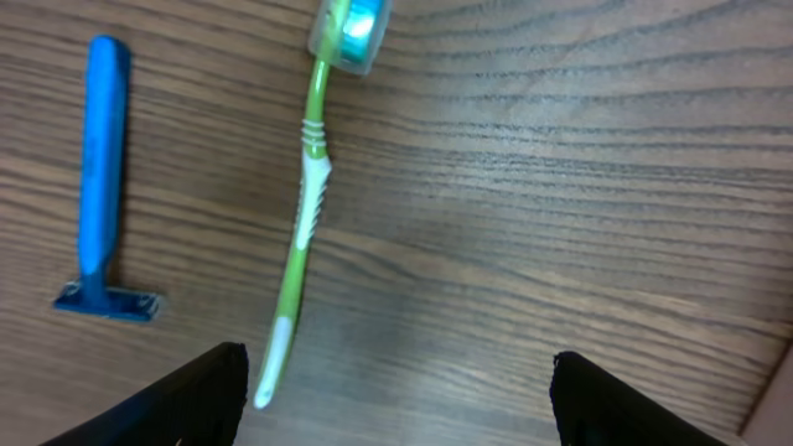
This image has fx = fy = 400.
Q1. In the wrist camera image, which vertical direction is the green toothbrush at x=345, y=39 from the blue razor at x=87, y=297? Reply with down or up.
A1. up

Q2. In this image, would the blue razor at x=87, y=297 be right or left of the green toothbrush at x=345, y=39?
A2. left

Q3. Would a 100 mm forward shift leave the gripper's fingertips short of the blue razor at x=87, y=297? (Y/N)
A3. N

